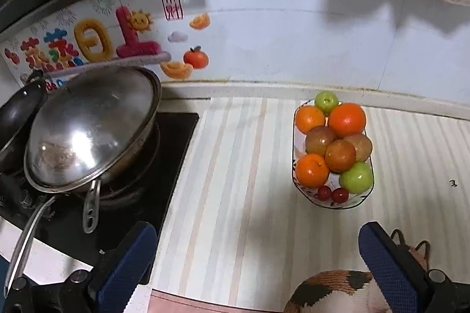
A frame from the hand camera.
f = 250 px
which one closer to camera, the calico cat or the fruit bowl?
Of the fruit bowl and the calico cat, the one nearer the lens is the calico cat.

What's the distance from my viewpoint to the orange at pixel (311,171), in inches?
The orange at pixel (311,171) is at a depth of 16.3 inches.

Give your best guess for how wide the orange at pixel (311,171) is. Measure in inches.
Measured across, the orange at pixel (311,171) comes to 2.2 inches.

